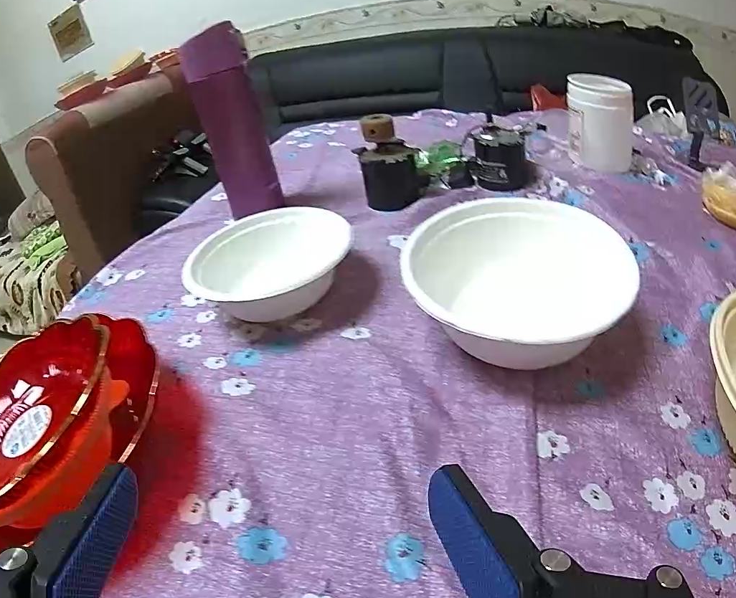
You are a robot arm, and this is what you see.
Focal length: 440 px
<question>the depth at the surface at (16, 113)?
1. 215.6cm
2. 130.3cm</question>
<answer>1.</answer>
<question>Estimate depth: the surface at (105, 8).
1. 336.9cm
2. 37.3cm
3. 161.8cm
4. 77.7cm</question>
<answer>3.</answer>
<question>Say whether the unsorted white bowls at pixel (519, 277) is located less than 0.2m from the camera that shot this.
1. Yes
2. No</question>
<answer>2.</answer>
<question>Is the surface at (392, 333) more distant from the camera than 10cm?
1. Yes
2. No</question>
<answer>1.</answer>
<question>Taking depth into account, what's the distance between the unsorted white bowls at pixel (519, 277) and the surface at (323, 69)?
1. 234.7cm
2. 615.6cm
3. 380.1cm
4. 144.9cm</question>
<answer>4.</answer>
